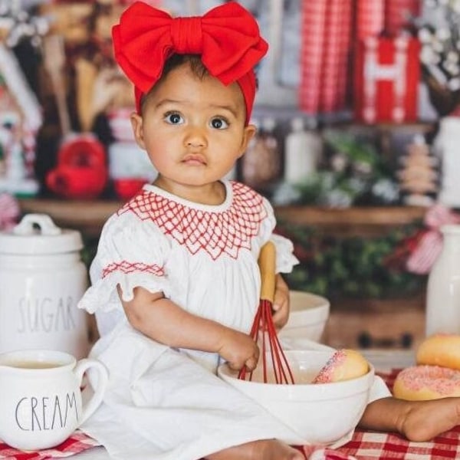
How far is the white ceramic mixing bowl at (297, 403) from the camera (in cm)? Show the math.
Endpoints: (220, 377), (375, 377)
Physical span ≈ 15.0 cm
Span in pixels = 375 − 220 = 155 px
Focal length ≈ 1610 px
Depth = focal length × physical span ÷ span in pixels = 1610 × 15.0 ÷ 155 = 155.8 cm
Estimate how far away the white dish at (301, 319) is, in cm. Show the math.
Endpoints: (311, 293), (300, 338)
Physical span ≈ 5.5 cm
Span in pixels = √((311 − 300)² + (338 − 293)²) = 46 px
Depth = focal length × physical span ÷ span in pixels = 1610 × 5.5 ÷ 46 = 192.5 cm
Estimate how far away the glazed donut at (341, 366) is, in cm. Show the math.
Endpoints: (315, 378), (369, 369)
Physical span ≈ 5.5 cm
Span in pixels = √((369 − 315)² + (378 − 369)²) = 55 px
Depth = focal length × physical span ÷ span in pixels = 1610 × 5.5 ÷ 55 = 161.0 cm
